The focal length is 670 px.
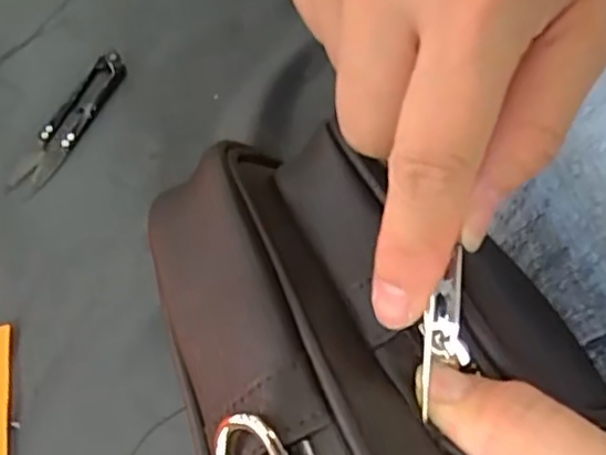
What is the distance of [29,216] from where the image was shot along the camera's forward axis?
0.37 metres

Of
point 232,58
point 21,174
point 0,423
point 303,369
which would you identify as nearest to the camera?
point 303,369

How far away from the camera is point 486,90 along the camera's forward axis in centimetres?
13.8

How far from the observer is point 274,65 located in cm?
41.4

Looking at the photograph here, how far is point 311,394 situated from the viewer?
17.2 centimetres

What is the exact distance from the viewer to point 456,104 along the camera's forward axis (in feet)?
0.46

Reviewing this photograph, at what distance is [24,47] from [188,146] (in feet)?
0.43

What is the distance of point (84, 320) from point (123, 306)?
0.064 feet

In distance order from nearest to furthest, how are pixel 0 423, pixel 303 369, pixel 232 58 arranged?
pixel 303 369 → pixel 0 423 → pixel 232 58

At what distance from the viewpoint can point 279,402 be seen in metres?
0.17

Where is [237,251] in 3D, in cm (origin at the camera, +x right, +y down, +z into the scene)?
(-2.0, 0.7, 20.3)

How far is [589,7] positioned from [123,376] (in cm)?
25.8

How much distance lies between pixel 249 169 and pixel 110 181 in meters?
0.16

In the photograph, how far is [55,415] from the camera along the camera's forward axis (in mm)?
318

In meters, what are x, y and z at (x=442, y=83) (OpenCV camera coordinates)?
(0.030, -0.030, 0.140)

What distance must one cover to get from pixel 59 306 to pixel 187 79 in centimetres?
15.3

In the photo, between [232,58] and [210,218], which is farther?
[232,58]

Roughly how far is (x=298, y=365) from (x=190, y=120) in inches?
9.85

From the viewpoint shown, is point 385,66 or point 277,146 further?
point 277,146

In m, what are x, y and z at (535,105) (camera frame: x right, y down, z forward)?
(0.056, -0.029, 0.158)

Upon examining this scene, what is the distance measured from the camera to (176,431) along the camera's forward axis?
0.31m

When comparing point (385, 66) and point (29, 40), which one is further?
point (29, 40)

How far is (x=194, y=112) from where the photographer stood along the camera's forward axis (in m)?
0.40
